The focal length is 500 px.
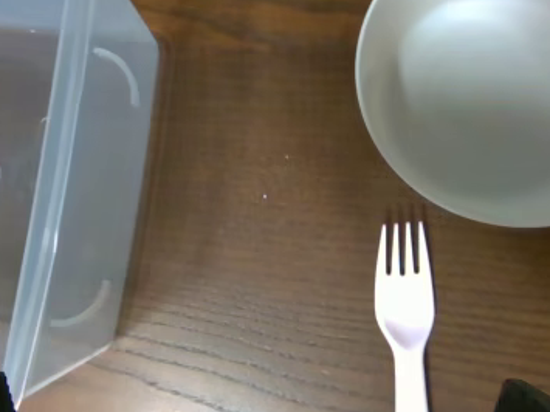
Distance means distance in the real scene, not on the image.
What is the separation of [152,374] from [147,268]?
52 millimetres

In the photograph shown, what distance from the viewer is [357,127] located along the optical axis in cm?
24.1

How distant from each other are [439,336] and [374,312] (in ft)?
0.10

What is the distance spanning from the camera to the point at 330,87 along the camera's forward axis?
245mm

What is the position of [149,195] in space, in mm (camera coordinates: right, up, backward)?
(-63, 5, -251)

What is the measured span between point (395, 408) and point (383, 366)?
0.062 ft

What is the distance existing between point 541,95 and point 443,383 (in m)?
0.14

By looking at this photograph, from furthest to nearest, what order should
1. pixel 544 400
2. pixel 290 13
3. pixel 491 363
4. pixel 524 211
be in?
pixel 290 13
pixel 491 363
pixel 524 211
pixel 544 400

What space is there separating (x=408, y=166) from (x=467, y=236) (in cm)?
4.1

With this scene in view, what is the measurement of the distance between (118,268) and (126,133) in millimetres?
66

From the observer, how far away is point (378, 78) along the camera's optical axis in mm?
222

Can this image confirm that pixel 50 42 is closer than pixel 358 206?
No

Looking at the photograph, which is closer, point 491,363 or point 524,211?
point 524,211

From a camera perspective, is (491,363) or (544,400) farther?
(491,363)

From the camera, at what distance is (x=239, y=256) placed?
0.795 feet

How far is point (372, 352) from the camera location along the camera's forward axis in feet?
0.76

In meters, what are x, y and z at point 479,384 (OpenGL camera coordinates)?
(0.090, -0.079, -0.223)

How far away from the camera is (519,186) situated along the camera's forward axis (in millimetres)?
228

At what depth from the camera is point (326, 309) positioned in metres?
0.23

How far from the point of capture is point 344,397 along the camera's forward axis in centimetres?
23.0

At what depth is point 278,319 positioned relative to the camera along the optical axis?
0.24 metres

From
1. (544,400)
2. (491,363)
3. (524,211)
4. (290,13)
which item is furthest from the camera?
(290,13)

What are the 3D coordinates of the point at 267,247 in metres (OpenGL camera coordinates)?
(-0.004, -0.020, -0.241)
